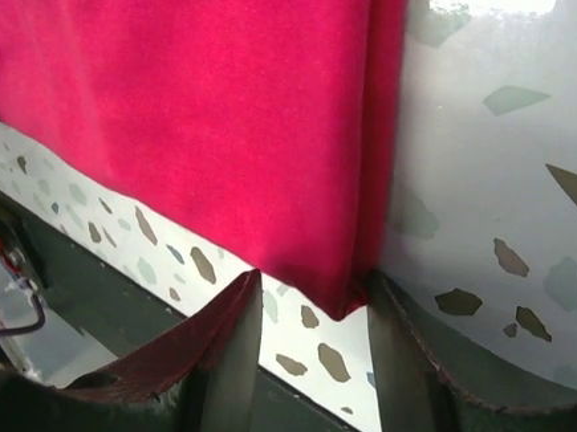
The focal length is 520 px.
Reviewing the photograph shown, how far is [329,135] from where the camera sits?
0.375 feet

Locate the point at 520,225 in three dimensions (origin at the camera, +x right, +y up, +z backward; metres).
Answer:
(0.048, -0.002, -0.105)

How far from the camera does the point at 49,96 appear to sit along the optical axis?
19.8 cm

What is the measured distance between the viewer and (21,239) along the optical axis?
1.331ft

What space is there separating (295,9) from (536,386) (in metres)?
0.080

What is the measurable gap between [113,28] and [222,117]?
0.041m

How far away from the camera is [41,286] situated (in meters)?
0.448

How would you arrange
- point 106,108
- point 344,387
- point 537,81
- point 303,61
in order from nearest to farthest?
point 537,81
point 303,61
point 106,108
point 344,387

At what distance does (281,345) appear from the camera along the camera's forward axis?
0.702ft

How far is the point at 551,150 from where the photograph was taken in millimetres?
93

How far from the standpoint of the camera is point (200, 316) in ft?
0.353

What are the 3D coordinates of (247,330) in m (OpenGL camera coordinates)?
(-0.009, -0.025, -0.113)

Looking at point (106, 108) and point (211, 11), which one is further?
point (106, 108)

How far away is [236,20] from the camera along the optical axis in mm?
116

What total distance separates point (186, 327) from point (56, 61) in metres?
0.122

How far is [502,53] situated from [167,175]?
10.7 cm

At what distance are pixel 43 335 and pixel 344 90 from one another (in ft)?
1.954

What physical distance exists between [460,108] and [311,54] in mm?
32

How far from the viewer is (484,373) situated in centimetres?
7.7

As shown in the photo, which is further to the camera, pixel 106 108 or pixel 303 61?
pixel 106 108

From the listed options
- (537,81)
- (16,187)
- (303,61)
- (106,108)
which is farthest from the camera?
(16,187)

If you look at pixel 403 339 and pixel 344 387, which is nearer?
pixel 403 339

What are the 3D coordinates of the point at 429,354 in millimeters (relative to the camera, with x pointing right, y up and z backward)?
(23, -23, -86)
